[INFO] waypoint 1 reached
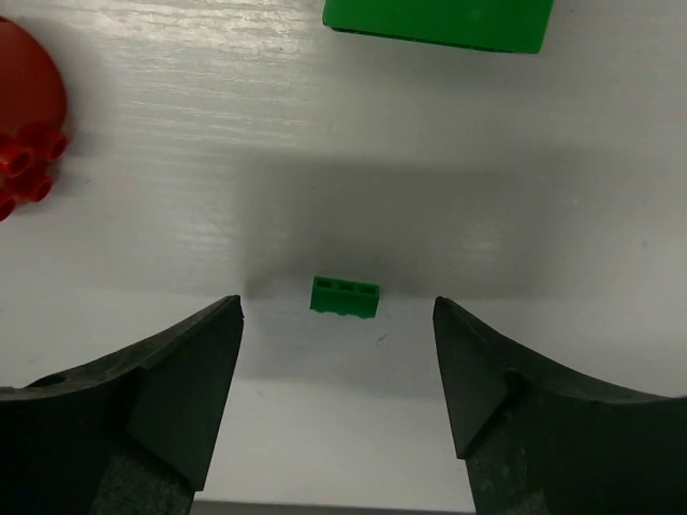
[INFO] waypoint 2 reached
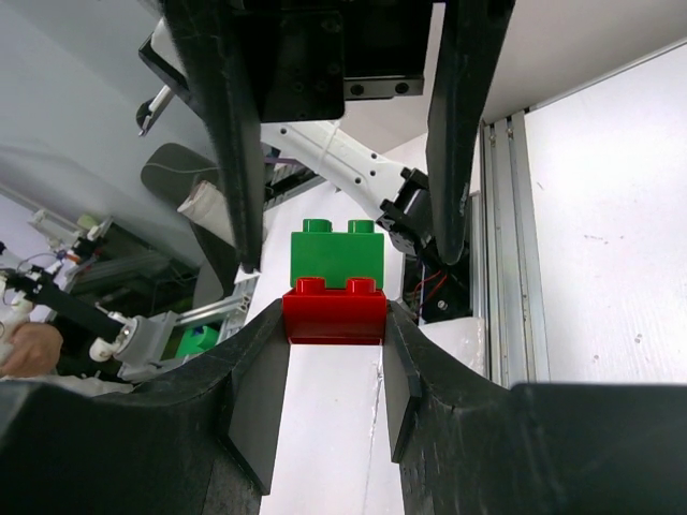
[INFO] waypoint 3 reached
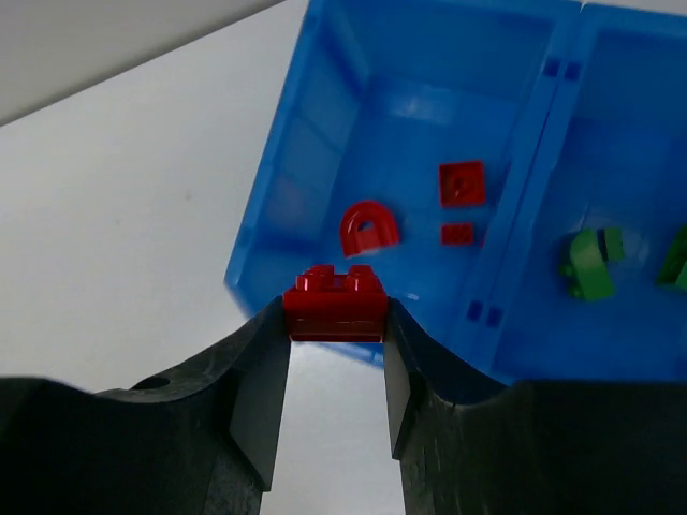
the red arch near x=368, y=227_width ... 4.7 centimeters
